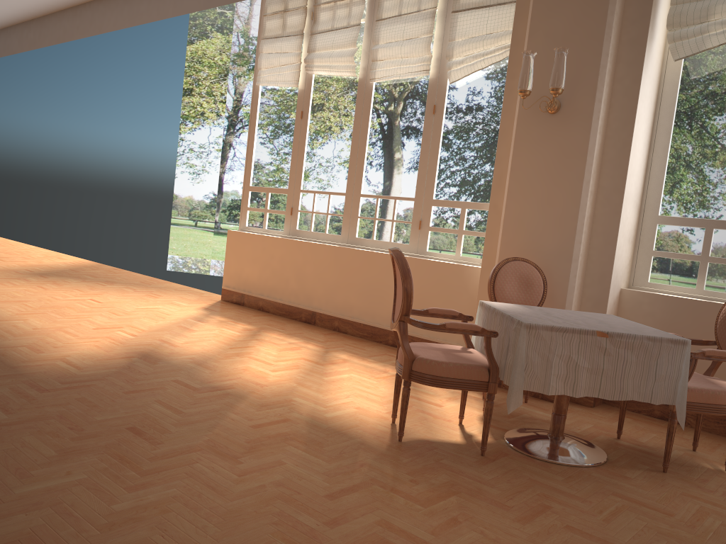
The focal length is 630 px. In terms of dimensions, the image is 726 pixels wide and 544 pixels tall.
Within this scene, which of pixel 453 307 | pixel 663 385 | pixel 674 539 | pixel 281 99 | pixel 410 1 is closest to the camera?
pixel 674 539

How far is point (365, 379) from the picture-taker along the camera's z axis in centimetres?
421

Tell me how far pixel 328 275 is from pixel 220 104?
26.1ft

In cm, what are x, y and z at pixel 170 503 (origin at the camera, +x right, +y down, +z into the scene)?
(-66, 77, 215)

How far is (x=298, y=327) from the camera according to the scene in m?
5.91

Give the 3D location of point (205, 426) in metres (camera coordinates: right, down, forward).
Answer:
(-0.74, 0.69, 2.95)

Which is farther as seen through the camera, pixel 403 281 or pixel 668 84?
pixel 668 84

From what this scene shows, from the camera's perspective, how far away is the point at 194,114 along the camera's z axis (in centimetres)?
1268

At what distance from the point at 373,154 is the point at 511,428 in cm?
320

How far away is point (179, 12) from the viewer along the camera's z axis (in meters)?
8.17

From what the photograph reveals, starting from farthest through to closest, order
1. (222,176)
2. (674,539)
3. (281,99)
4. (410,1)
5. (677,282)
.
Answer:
(222,176) > (281,99) > (410,1) > (677,282) > (674,539)

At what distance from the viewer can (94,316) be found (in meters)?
5.28

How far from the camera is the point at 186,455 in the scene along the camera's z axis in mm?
2583

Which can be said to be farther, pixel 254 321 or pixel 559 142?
pixel 254 321

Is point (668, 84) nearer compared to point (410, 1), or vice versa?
point (668, 84)

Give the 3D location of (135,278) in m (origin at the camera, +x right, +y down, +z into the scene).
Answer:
(-2.95, -0.01, 8.15)

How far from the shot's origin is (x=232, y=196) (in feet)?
42.1

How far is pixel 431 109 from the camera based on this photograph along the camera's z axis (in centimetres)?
544

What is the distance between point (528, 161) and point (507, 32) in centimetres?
128

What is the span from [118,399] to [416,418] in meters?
1.57

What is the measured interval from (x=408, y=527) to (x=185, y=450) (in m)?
1.01

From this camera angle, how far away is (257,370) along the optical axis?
4107 millimetres

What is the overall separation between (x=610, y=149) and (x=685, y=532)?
2.50m
